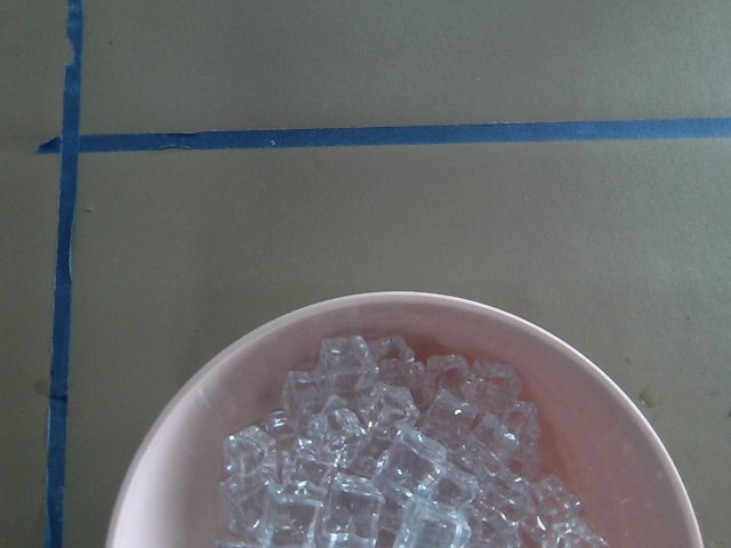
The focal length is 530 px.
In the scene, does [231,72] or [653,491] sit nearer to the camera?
[653,491]

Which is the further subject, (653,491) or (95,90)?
(95,90)

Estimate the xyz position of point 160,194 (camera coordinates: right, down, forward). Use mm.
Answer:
(-115, -43, 293)

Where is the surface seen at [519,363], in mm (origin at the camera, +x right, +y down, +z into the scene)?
(64, 38, 222)

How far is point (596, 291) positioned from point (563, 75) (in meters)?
0.120

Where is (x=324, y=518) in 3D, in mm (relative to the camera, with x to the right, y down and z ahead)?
(-18, 107, 230)

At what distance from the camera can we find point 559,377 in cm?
20.2

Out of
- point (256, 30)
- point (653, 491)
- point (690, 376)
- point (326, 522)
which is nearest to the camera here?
point (653, 491)

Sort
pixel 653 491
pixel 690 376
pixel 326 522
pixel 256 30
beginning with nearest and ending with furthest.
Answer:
pixel 653 491 < pixel 326 522 < pixel 690 376 < pixel 256 30

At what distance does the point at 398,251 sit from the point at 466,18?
13.6cm

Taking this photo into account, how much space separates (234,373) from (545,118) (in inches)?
8.32

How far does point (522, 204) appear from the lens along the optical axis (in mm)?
286

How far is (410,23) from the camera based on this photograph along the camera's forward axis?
29.5cm

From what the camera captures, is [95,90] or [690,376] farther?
[95,90]

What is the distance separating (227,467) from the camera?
237 mm

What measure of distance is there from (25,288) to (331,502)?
20.6 centimetres

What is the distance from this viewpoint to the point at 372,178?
0.951ft

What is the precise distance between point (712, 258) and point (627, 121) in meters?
0.086

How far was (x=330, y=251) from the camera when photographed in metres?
0.288

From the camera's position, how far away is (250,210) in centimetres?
29.1

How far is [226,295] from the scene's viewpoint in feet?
0.944

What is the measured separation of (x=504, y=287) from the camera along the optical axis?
0.282 meters

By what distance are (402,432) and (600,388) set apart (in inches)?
3.44
